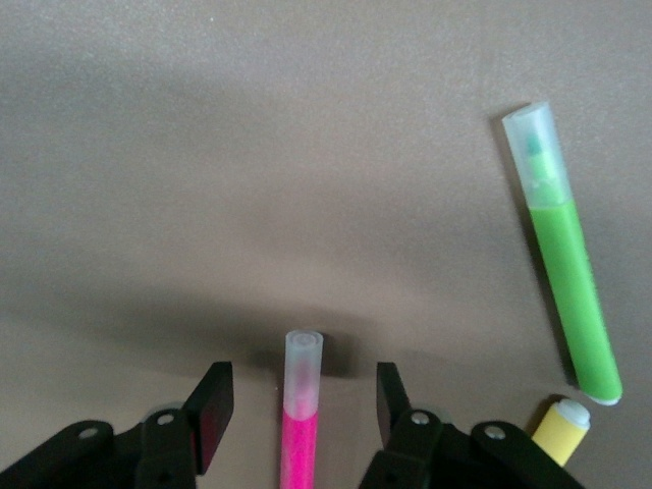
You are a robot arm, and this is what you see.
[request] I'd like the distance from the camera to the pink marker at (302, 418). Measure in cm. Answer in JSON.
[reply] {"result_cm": 17.3}
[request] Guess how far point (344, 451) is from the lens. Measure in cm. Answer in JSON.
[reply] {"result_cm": 19.2}
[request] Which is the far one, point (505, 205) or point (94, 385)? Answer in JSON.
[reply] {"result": "point (94, 385)"}
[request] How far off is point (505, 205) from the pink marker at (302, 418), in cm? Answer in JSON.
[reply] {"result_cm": 12.4}
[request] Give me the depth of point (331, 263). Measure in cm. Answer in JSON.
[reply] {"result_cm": 16.1}
